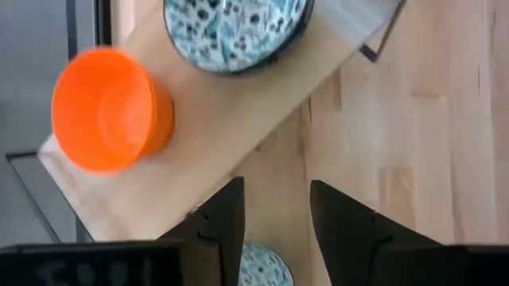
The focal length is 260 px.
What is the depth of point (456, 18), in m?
0.326
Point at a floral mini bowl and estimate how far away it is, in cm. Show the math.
Pixel: (232, 35)
Opposite edges: (170, 36), (297, 36)
Size in the image = 297 − 170 = 127 px
Physical size ≈ 10.1 cm
Distance = focal length × physical size / size in the image = 260 × 10.1 / 127 = 20.7 cm
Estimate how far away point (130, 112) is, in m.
0.277
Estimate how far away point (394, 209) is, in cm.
35.0
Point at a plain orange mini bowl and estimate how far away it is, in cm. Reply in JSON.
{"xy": [112, 106], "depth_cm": 27.6}
